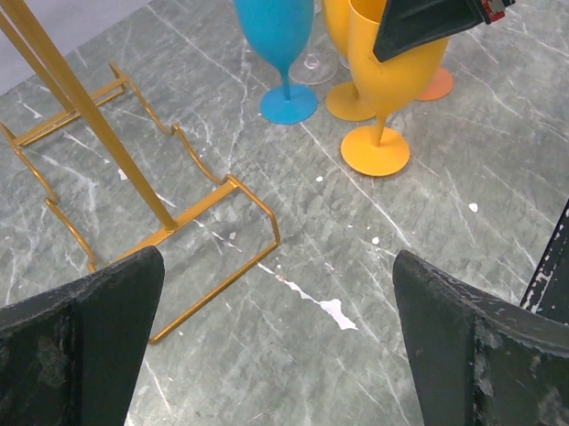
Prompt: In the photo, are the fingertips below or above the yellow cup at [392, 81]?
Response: Below.

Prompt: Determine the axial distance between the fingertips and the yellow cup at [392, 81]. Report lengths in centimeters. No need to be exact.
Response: ~20 centimeters.

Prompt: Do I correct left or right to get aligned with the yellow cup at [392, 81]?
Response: Right.

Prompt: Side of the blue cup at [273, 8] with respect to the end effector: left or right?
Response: Left.

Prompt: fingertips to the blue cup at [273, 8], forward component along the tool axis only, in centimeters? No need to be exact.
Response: ~29 centimeters.

